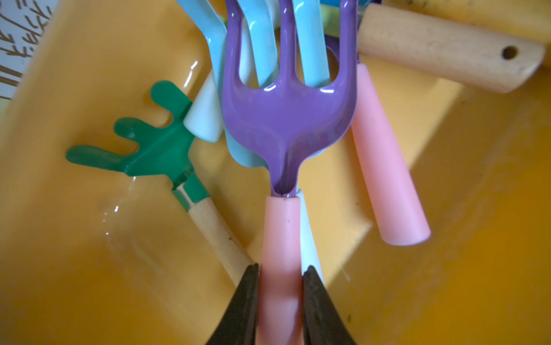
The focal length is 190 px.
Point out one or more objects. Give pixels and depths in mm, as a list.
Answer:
- green rake (155, 143): 129 mm
- hand rake (287, 119): 101 mm

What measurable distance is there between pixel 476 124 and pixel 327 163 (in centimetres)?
9.9

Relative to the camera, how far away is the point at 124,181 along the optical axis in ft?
0.504

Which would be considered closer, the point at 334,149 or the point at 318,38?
the point at 318,38

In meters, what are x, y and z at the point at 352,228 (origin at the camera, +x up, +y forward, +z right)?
(-0.040, 0.137, 0.054)

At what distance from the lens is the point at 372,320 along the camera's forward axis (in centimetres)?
13.6

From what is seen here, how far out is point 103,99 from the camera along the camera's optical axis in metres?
0.119

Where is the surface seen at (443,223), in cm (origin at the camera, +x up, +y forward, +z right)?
(-3.5, 13.0, 11.3)

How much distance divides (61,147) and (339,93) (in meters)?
0.164

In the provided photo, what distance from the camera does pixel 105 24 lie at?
0.347ft

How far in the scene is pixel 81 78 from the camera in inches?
4.25

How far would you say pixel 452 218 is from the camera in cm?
12.9

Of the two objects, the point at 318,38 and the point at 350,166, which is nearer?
the point at 318,38

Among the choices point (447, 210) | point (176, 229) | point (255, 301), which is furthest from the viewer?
point (176, 229)

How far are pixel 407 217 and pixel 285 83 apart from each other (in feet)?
0.329

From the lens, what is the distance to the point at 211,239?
0.134m

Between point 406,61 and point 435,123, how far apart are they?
0.046 m

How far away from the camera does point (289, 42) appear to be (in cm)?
10.8
